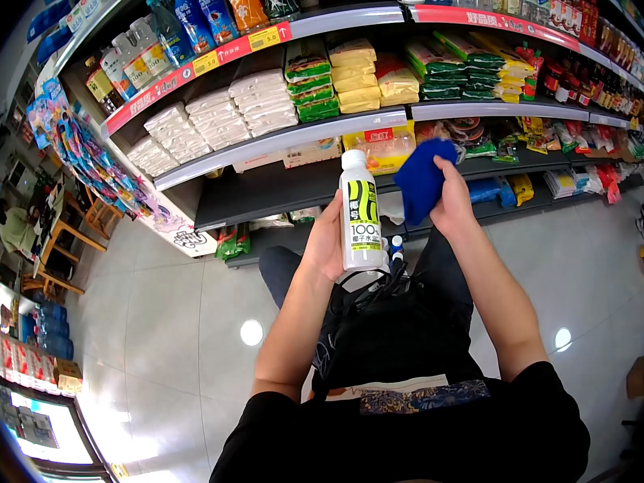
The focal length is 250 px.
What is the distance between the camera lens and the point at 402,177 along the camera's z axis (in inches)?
16.13

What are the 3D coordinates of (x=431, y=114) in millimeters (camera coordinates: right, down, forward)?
(300, -351, 569)

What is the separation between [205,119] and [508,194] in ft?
4.00

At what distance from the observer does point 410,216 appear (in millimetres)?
412

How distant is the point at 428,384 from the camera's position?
22.6cm

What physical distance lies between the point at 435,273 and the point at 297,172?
2.276ft

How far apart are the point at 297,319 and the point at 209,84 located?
2.229 ft

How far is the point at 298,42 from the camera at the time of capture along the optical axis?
530 mm

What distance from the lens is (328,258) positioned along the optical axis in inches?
13.53

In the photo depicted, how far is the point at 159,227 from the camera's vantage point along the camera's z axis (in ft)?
3.28

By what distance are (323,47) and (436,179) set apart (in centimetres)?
46.8

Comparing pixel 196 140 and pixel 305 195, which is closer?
pixel 196 140

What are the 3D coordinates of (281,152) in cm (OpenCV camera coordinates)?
(-15.9, -34.6, 91.0)

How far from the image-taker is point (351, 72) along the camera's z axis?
1.617 feet

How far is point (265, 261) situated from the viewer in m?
0.71

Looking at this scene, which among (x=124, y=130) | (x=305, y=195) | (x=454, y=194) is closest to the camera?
(x=454, y=194)

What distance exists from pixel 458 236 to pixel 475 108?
0.50 m

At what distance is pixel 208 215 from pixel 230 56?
87.8 centimetres

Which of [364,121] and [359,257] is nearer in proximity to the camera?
[359,257]

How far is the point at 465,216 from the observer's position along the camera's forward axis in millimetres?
313

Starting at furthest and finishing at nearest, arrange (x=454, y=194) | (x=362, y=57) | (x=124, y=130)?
(x=124, y=130)
(x=362, y=57)
(x=454, y=194)

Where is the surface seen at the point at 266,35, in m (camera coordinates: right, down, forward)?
(-0.120, -0.417, 0.366)

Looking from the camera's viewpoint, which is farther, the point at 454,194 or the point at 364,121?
the point at 364,121
